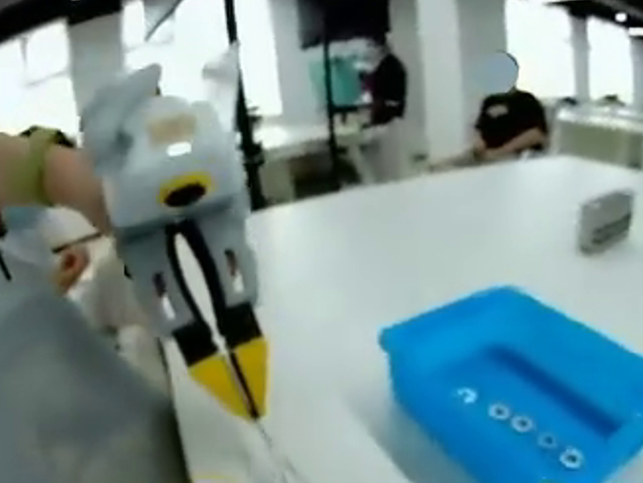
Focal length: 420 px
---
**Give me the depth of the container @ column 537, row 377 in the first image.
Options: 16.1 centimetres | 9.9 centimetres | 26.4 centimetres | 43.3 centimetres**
26.4 centimetres

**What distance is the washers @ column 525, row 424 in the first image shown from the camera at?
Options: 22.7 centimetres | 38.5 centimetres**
22.7 centimetres

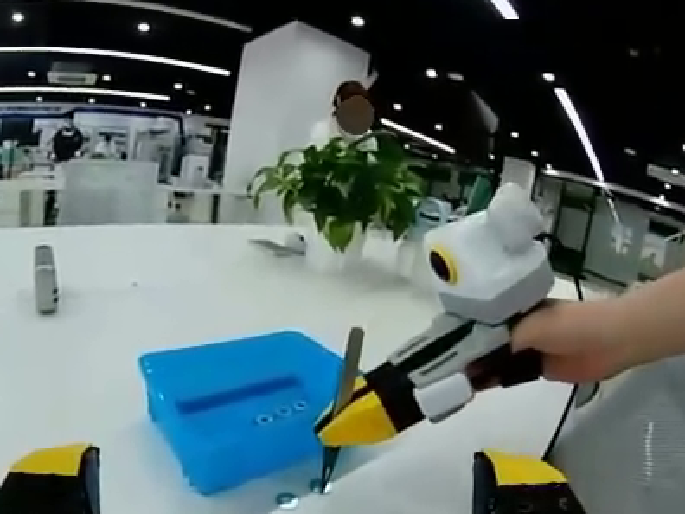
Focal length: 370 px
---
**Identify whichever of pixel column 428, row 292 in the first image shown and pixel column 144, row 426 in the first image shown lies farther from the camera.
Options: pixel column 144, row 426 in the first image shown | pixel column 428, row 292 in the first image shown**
pixel column 428, row 292 in the first image shown

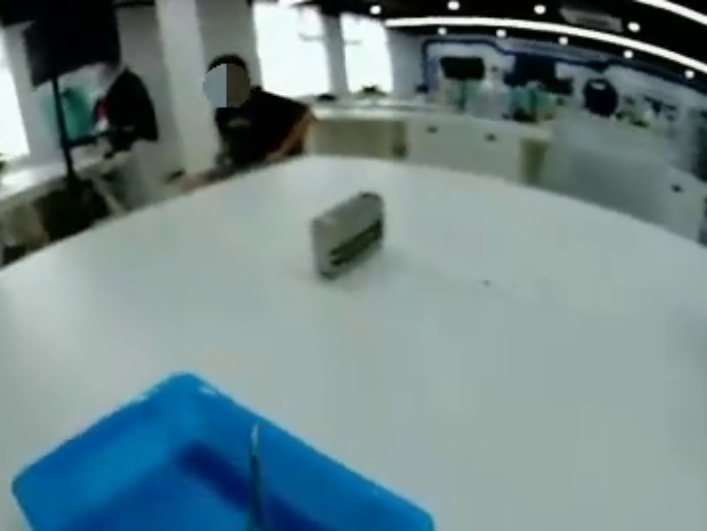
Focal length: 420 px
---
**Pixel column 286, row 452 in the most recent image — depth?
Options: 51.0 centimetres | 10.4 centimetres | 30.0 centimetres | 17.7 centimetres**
17.7 centimetres

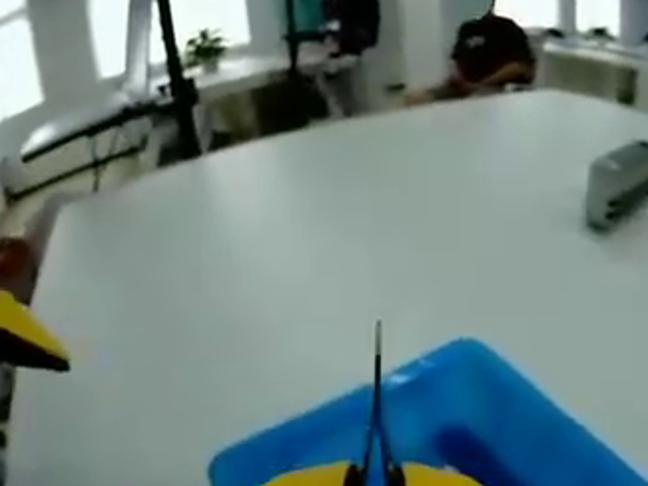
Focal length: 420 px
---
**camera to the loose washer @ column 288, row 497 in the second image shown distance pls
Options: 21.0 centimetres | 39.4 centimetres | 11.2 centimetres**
21.0 centimetres

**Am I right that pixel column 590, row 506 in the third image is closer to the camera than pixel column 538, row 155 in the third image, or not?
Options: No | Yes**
Yes

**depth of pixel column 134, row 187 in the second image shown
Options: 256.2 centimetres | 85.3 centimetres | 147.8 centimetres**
147.8 centimetres

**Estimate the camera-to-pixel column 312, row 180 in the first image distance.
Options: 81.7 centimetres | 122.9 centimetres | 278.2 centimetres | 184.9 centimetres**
278.2 centimetres

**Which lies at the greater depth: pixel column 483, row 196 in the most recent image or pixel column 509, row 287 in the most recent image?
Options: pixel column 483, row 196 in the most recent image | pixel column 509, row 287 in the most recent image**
pixel column 483, row 196 in the most recent image

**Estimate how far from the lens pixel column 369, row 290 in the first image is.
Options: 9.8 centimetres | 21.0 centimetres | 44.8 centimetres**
44.8 centimetres

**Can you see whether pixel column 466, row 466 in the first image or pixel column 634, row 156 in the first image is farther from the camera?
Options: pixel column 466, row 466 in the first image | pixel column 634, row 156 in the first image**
pixel column 634, row 156 in the first image

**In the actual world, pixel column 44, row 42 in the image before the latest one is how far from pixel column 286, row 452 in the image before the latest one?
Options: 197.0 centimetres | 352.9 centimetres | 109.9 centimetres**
197.0 centimetres

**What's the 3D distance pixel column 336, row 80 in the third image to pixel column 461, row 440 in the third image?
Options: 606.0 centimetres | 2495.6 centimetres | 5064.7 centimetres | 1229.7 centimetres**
606.0 centimetres

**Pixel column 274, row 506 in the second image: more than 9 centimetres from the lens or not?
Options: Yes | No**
Yes

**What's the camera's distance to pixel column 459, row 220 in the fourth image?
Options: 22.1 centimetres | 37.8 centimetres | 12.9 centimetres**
37.8 centimetres

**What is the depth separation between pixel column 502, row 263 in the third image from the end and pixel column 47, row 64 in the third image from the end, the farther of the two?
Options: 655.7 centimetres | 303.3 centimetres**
303.3 centimetres

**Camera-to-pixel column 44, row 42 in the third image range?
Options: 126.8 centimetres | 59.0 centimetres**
126.8 centimetres

